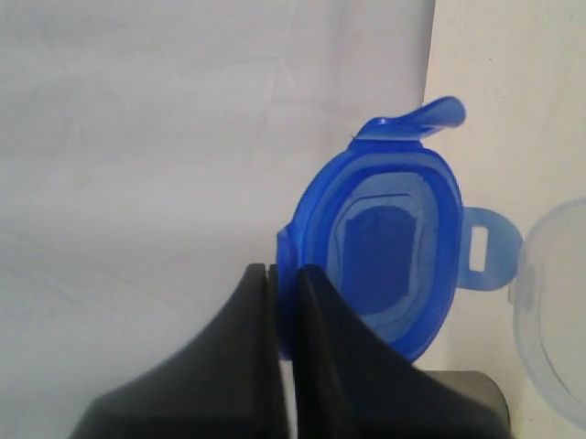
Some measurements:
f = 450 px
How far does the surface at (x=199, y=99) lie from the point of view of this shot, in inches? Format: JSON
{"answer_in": 17.3}
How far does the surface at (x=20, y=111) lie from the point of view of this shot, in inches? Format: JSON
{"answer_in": 15.0}
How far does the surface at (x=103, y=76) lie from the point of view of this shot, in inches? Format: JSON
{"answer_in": 16.0}
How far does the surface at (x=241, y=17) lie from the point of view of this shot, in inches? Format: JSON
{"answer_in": 18.8}
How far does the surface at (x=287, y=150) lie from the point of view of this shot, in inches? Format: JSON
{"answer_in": 18.3}
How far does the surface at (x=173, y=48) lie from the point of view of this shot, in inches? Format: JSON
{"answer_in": 17.2}
